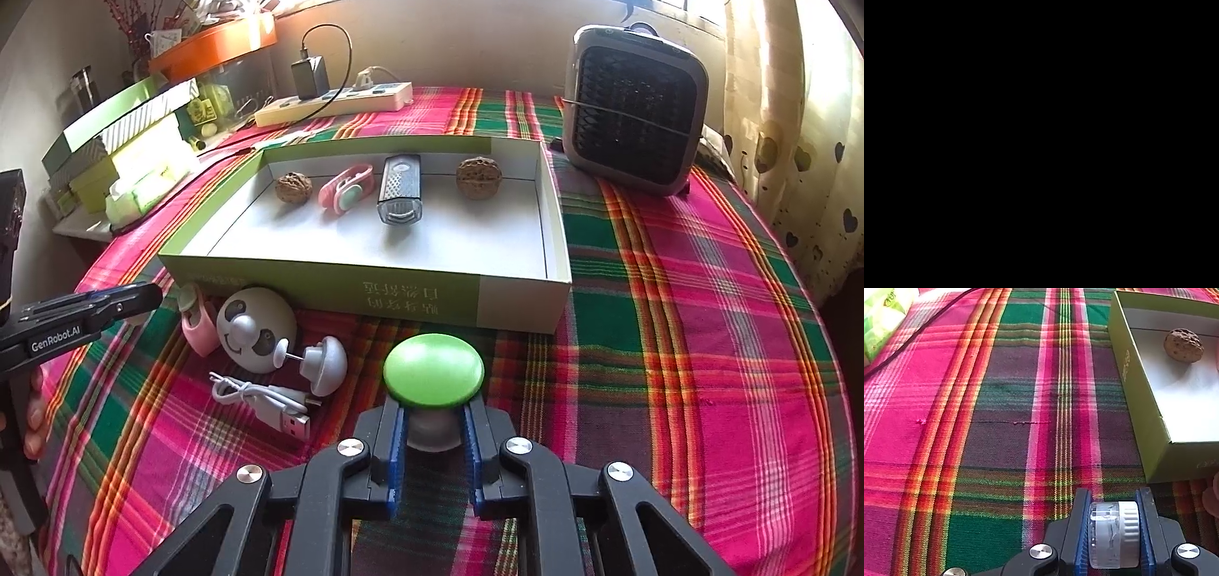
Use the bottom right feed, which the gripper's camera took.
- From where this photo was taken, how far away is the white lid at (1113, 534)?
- I'd say 9.7 centimetres.
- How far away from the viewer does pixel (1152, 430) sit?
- About 12.3 centimetres from the camera.
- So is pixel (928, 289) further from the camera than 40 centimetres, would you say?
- No.
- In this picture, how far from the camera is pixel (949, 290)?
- The camera is 27.9 centimetres from pixel (949, 290).
